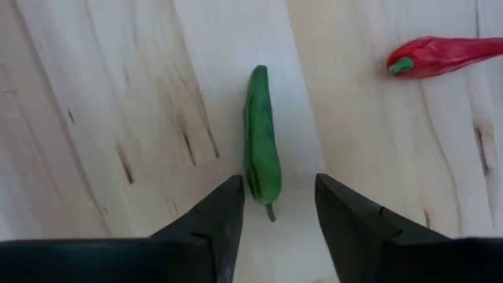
**how should u move the fingers to reach the red chilli near (x=444, y=53) (side, height, depth)
Round it.**
7 centimeters right, 5 centimeters up and 2 centimeters forward

**Fingertips to the green chilli near (x=263, y=160): how far? Round it.**
Around 2 centimeters

